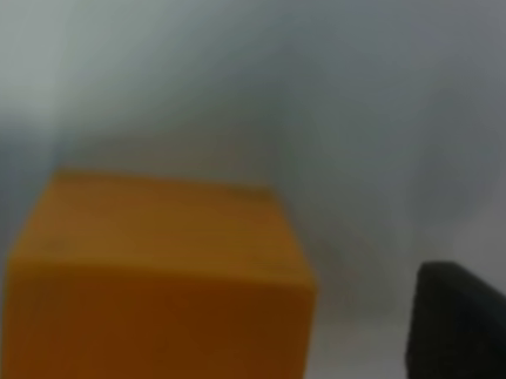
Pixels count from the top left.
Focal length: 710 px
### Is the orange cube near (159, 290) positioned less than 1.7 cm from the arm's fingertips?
No.

